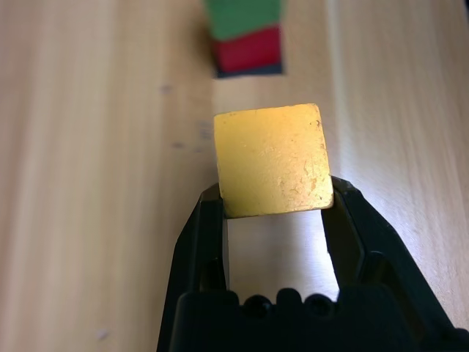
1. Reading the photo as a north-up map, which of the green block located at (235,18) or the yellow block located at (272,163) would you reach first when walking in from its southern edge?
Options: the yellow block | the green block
the yellow block
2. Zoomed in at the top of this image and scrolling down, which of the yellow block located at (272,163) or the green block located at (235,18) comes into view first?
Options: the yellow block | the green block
the green block
